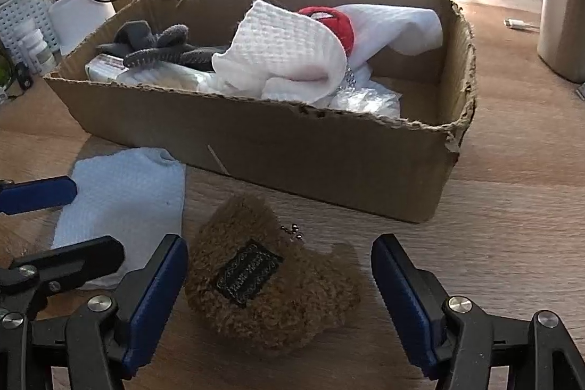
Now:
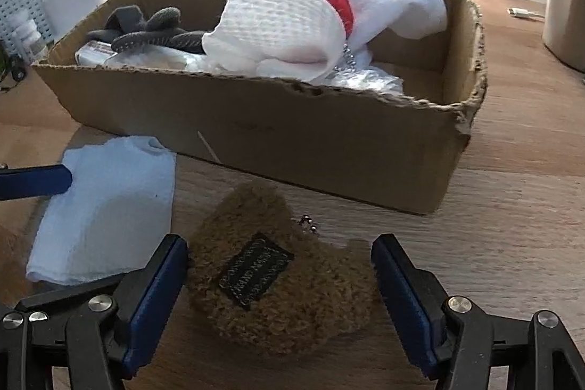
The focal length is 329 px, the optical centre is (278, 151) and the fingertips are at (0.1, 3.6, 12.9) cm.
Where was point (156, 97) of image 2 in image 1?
[167, 112]
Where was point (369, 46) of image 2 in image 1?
[369, 63]
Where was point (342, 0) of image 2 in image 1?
[343, 20]
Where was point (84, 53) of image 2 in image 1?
[95, 66]
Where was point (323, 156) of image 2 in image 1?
[325, 170]
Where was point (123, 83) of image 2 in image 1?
[135, 98]
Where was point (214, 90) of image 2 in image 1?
[224, 109]
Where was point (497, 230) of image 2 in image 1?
[487, 237]
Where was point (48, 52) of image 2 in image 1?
[58, 64]
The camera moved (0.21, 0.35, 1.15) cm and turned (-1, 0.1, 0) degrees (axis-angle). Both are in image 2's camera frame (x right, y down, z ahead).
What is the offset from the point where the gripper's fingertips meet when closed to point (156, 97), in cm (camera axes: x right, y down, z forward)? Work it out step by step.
Same point in image 1: (167, 112)
Lens distortion: too large to triangulate
Depth: about 13.7 cm
Right of the camera: about -5.4 cm
Down from the camera: about -2.4 cm
From the fingertips = (right, down, depth) - fingertips = (-5.4, -2.4, 13.7) - (0.1, 3.6, 12.9) = (-5.5, -6.0, 0.8) cm
Between the fingers? no
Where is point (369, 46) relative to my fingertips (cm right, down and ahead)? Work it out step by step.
Same point in image 1: (369, 63)
Lens distortion: small
With the camera's turn undone = (369, 63) rotated by (1, -0.1, 0) degrees = (369, 57)
Parallax in y = 57 - 46 = 11 px
Pixels from centre = 57 - 151 = -94 px
Depth = (focal length * move down - pixels from centre * move ahead) / parallax = (329 * 0.35 - (-94) * 1.15) / 11 = (115.15 - (-108.1)) / 11 = 223.25 / 11 = 20.3 cm
Right of the camera: about 6.0 cm
Down from the camera: about -6.9 cm
From the fingertips = (right, down, depth) - fingertips = (6.0, -6.9, 20.3) - (0.1, 3.6, 12.9) = (5.9, -10.5, 7.4) cm
Between the fingers? no
